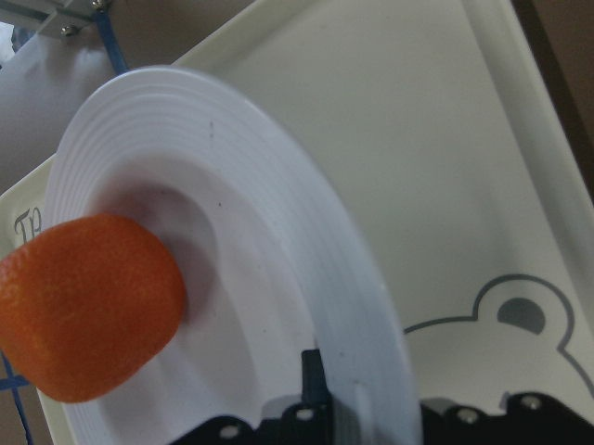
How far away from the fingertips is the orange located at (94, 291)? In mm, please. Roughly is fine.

102 mm.

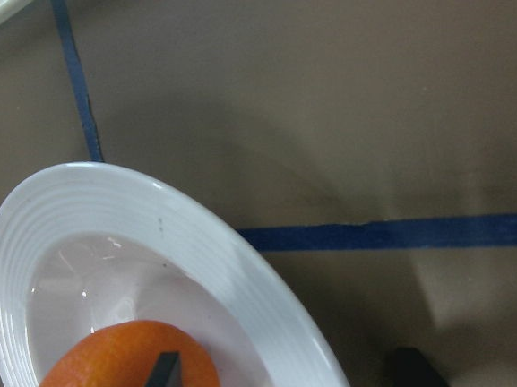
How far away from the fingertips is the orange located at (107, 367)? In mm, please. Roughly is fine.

66 mm.

